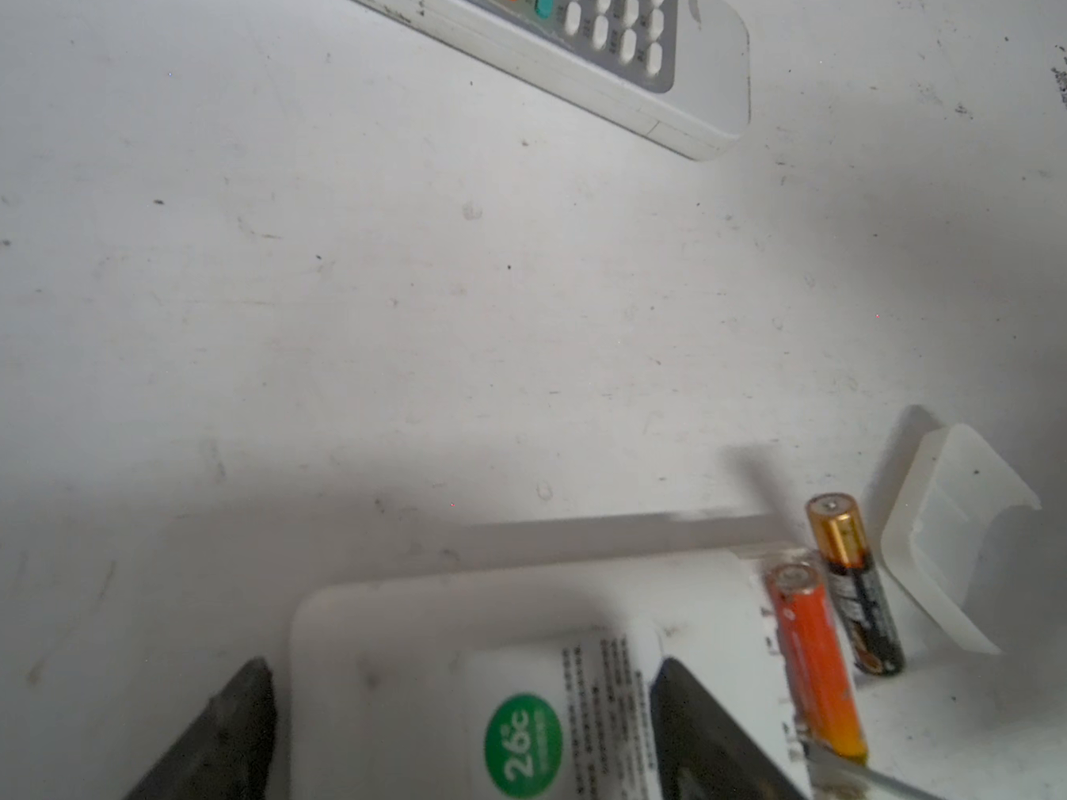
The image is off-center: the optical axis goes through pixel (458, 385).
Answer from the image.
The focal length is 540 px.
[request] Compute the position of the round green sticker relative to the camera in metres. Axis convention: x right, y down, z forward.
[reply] (0.011, 0.061, 0.093)
